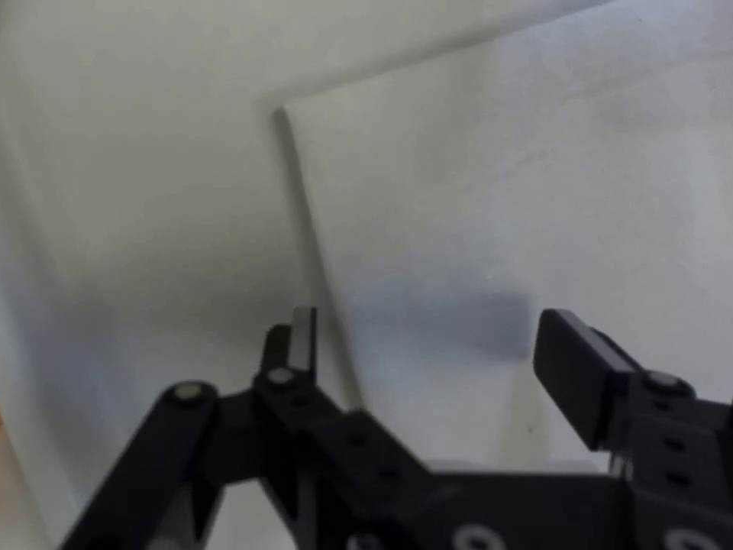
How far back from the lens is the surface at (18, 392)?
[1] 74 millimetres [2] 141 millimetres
2
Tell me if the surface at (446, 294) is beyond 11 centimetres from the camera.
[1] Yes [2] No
1
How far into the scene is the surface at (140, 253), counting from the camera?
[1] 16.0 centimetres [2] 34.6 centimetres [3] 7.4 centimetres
1
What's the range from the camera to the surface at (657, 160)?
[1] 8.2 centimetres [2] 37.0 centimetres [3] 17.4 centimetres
3
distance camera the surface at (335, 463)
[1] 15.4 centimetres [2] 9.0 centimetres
2
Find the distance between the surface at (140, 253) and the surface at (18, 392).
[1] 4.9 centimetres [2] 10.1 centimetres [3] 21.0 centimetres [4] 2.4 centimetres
1
